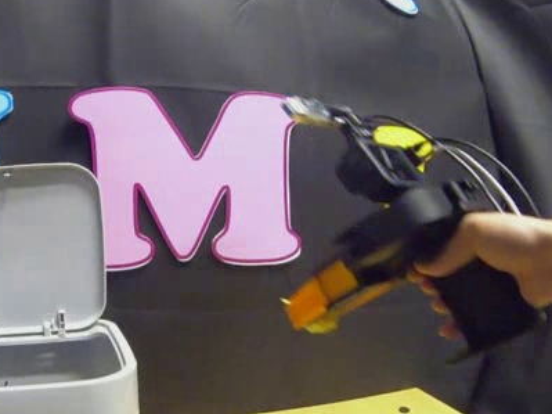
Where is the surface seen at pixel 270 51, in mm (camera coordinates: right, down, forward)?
(16, -301, 731)

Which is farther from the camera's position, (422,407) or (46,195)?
(422,407)

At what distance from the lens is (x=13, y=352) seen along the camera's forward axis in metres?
0.385

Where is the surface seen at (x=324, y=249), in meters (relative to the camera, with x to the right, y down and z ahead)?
(0.085, 0.079, 0.771)

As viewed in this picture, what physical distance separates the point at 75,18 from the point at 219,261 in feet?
1.644

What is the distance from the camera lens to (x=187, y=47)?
67.8cm

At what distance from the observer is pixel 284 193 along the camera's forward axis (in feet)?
2.408

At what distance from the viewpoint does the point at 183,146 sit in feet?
2.201

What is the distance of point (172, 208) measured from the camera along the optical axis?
2.179 feet

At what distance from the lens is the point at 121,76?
635 millimetres

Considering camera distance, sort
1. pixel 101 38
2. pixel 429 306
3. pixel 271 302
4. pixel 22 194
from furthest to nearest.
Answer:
pixel 429 306 → pixel 271 302 → pixel 101 38 → pixel 22 194

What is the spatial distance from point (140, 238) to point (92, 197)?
0.217 m

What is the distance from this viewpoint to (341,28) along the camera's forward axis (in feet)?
2.537

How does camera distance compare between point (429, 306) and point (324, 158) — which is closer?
point (324, 158)

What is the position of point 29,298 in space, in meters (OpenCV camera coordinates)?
(-0.258, 0.105, 0.404)

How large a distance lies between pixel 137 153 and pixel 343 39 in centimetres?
45.8

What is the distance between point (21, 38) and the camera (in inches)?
22.26

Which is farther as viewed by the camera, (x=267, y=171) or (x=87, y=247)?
(x=267, y=171)

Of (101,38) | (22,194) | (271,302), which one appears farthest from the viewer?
(271,302)

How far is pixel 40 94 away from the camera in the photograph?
1.898 feet

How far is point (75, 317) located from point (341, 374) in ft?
1.891

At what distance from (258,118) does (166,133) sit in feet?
0.498

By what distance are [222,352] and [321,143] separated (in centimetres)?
44.0
